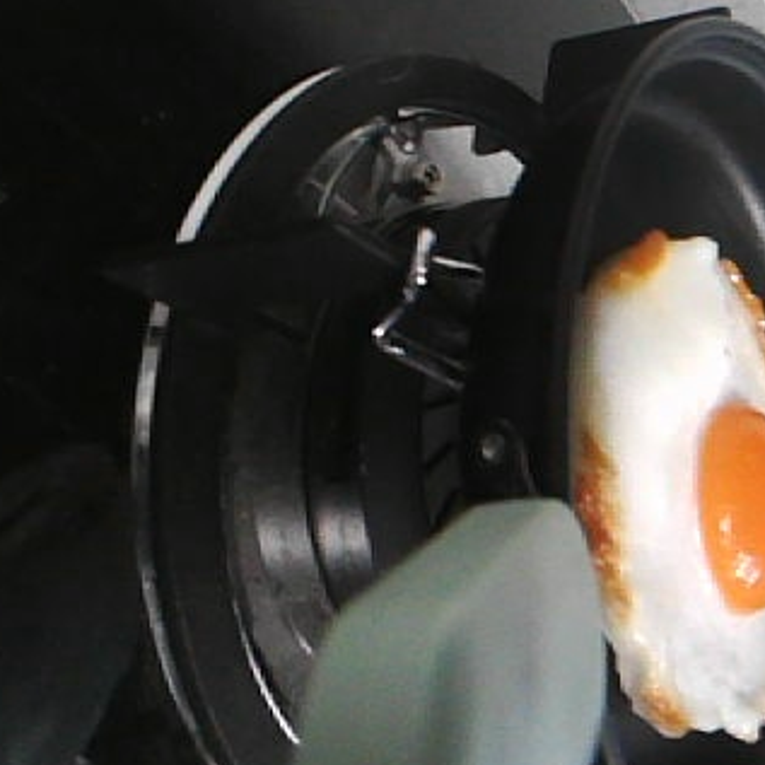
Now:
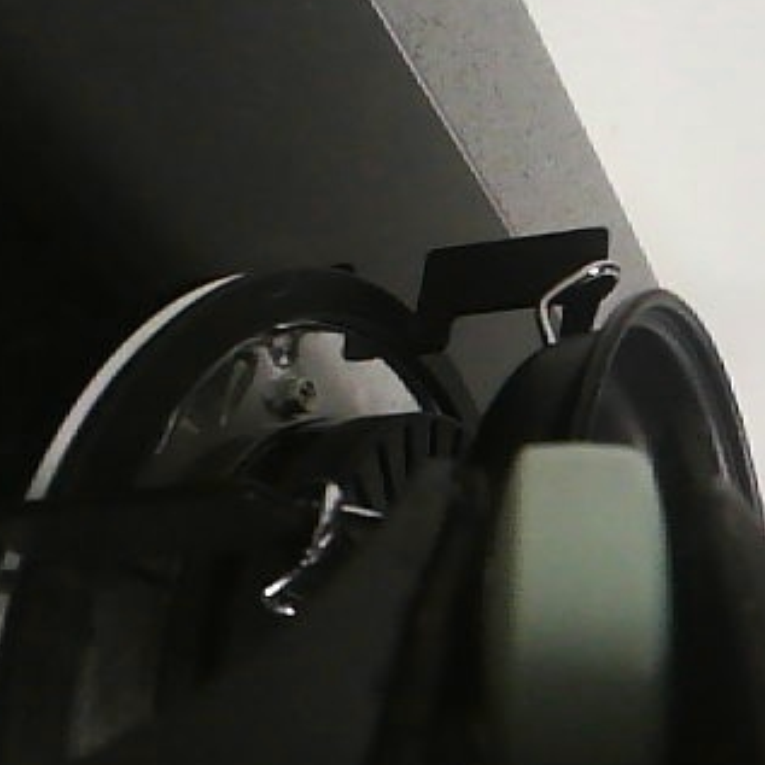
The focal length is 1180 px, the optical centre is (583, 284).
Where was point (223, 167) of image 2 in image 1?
out of view
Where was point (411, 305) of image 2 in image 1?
[536, 96]
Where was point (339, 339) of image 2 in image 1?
[469, 132]
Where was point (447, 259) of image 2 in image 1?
[570, 47]
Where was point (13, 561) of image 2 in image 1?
[161, 315]
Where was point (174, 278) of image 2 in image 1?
[304, 70]
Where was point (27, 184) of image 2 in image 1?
out of view
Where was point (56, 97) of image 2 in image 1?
out of view
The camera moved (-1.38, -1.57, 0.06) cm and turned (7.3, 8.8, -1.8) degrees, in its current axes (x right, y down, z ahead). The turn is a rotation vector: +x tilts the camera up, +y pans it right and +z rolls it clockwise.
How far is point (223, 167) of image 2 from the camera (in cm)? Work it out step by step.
Same point in image 1: out of view, so can't triangulate
Estimated depth: about 26.6 cm
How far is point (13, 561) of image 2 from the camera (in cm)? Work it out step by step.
Same point in image 1: (161, 315)
Lens distortion: small
Without the rotation = (161, 315) rotated by (-7.3, -8.8, 1.8) degrees = (-67, 457)
Disparity in y = 457 - 561 = -104 px
Pixels from centre = 457 - 284 = 173 px
Depth = (focal length * move down - pixels from centre * move ahead) / disparity = (1180 * (-1.57) - 173 * 0.06) / (-104) = (-1852.6 - 10.38) / (-104) = -1862.98 / (-104) = 17.9 cm
